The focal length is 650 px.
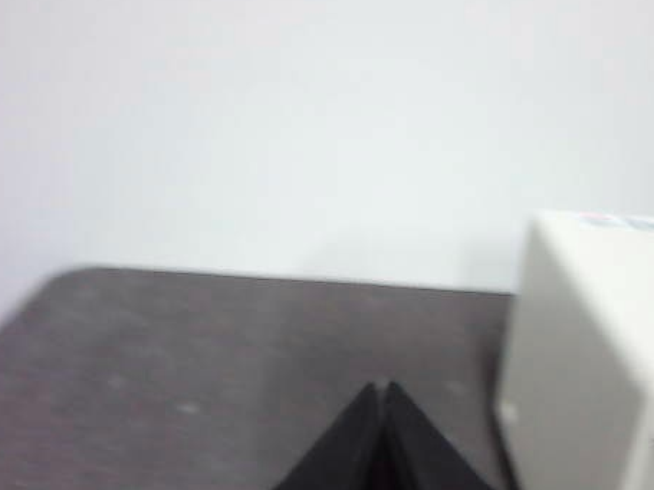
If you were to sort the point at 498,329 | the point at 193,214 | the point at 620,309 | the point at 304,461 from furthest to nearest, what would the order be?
the point at 193,214
the point at 498,329
the point at 620,309
the point at 304,461

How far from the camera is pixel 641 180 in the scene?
71.0 centimetres

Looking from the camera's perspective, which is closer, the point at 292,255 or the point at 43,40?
the point at 43,40

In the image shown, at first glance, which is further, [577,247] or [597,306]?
[577,247]

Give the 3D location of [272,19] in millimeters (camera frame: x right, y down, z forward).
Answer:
(-54, -225, 659)

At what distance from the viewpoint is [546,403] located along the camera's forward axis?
1.306 ft

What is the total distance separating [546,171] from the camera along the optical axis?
71.1 cm

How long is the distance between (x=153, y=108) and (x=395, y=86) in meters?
0.255

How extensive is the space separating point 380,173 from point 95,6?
12.90 inches

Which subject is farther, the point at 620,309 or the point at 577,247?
the point at 577,247

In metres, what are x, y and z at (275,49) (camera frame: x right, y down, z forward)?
(-0.052, -0.199, 0.670)

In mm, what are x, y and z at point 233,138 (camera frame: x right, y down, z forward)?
(-100, -114, 712)

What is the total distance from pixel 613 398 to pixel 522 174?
44.6 centimetres

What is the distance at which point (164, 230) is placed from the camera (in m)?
0.761

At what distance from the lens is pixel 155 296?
72.9cm

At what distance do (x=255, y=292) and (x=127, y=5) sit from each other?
1.056ft

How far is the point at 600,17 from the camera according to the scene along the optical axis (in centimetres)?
64.2

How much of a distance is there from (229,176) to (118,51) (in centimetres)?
16.4

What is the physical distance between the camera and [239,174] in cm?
72.8

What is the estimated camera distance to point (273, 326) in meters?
0.683

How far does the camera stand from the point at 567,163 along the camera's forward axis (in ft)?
2.314

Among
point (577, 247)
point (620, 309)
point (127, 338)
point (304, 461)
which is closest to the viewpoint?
point (304, 461)
